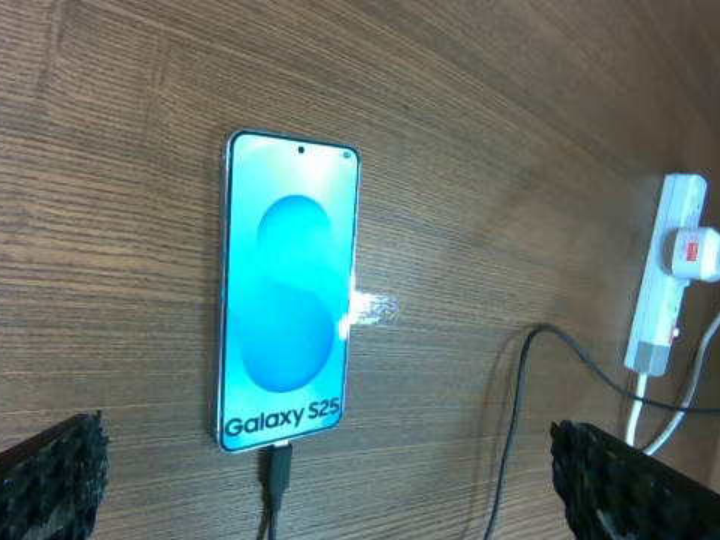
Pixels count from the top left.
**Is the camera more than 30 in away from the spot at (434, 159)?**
No.

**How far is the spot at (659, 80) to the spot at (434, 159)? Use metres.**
Around 0.318 m.

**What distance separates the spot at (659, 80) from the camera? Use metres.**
I'd say 0.466 m.

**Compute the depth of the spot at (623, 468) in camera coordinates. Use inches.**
The spot at (623, 468) sits about 3.2 in away.

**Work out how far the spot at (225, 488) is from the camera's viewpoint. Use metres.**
That's 0.230 m.

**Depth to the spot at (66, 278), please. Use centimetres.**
I'd estimate 17.5 cm.

